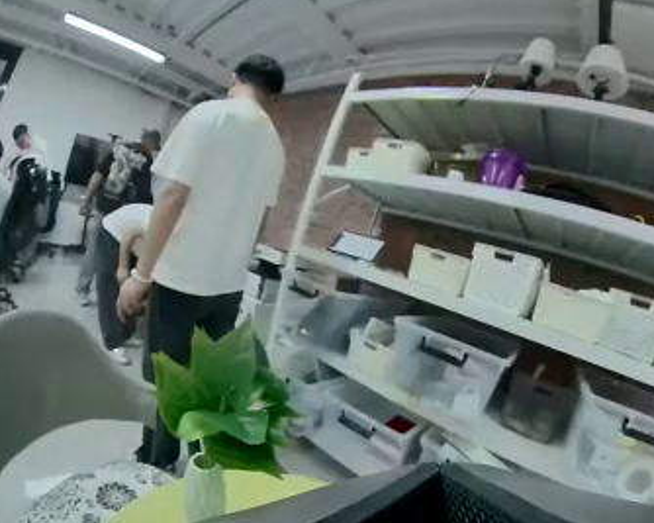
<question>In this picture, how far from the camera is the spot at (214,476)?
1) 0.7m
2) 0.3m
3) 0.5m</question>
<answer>2</answer>
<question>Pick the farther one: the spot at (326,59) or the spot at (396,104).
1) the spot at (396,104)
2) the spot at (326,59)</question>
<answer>2</answer>
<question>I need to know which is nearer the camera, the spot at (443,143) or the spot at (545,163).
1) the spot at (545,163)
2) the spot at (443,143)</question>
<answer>1</answer>
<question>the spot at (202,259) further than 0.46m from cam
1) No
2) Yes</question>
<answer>2</answer>
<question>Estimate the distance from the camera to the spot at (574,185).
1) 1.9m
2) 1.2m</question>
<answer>2</answer>
